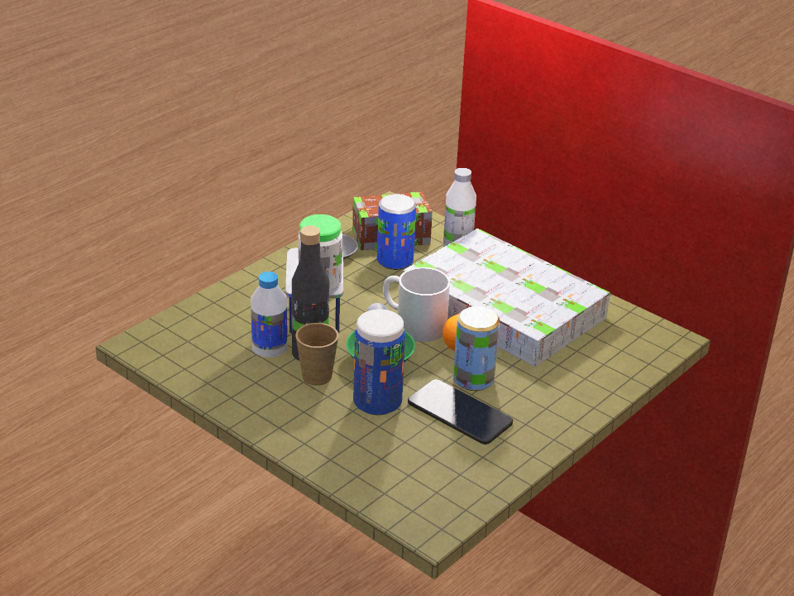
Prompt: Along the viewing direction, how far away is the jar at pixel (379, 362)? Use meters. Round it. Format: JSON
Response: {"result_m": 2.0}

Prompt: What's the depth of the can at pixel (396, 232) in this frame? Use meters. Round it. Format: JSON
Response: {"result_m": 2.4}

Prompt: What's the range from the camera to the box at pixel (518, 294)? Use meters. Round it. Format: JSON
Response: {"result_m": 2.3}

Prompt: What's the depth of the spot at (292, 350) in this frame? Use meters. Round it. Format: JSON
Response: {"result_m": 2.2}

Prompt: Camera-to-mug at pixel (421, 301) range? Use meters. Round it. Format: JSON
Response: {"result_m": 2.2}

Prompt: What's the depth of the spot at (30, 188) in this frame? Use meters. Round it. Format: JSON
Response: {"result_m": 4.3}

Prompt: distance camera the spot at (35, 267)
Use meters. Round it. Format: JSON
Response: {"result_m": 4.0}

